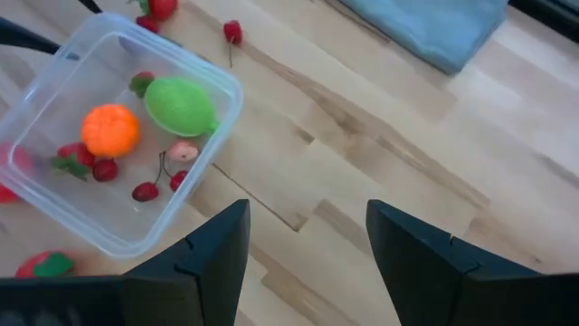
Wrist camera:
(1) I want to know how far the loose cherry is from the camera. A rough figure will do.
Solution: 322 mm.
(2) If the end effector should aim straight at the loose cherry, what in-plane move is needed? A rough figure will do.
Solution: Left: 71 mm / up: 75 mm.
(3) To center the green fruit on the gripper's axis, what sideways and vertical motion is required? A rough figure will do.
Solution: Left: 107 mm / up: 12 mm.
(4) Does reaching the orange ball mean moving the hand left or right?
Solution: Left.
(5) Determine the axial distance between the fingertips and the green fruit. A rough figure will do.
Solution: 169 mm.
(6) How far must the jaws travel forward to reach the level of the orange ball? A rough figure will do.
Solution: 167 mm.
